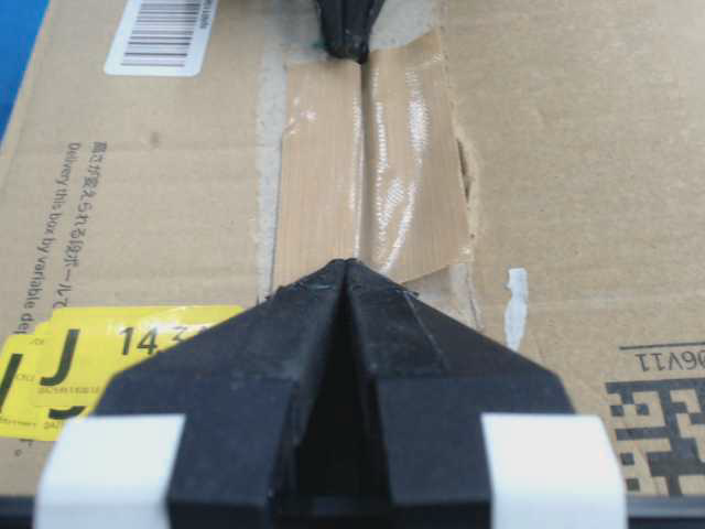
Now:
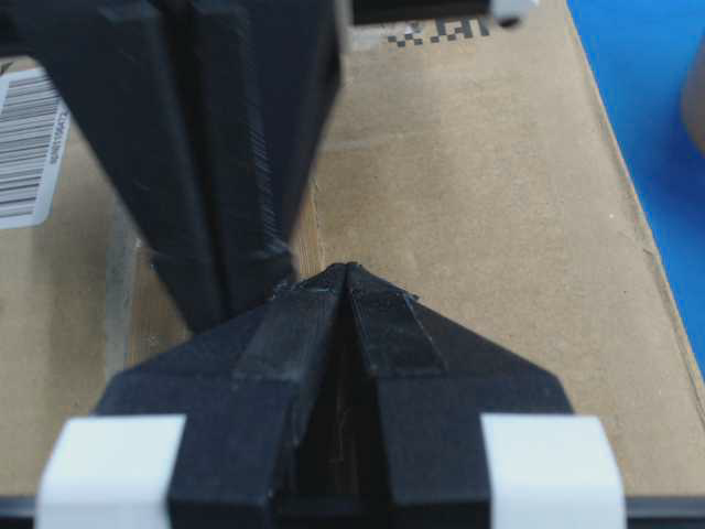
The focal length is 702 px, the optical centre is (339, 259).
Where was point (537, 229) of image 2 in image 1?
[659, 82]
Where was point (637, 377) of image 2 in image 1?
out of view
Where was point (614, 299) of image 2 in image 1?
out of view
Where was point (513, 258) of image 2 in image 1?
[635, 106]
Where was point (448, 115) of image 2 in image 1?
out of view
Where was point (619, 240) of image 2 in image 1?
out of view
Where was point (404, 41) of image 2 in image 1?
out of view
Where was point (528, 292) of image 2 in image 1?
[649, 137]
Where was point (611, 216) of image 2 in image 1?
out of view
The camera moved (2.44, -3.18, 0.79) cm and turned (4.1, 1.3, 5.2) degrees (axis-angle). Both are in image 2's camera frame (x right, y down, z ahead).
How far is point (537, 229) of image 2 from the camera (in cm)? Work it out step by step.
In image 1: (659, 82)
Lens distortion: small
With the camera's turn undone = (659, 82) rotated by (-4.1, -1.3, -5.2) degrees = (620, 109)
Disparity in y = 109 − 229 = -120 px
Pixels from centre = 109 − 259 = -150 px
Depth = (focal length × move down − pixels from centre × move ahead) ÷ disparity = (702 × (-3.18) − (-150) × 0.79) ÷ (-120) = (-2232.36 − (-118.5)) ÷ (-120) = -2113.86 ÷ (-120) = 17.6 cm
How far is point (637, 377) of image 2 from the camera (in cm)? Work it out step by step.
In image 1: out of view, so can't triangulate
Estimated depth ≈ 15.2 cm
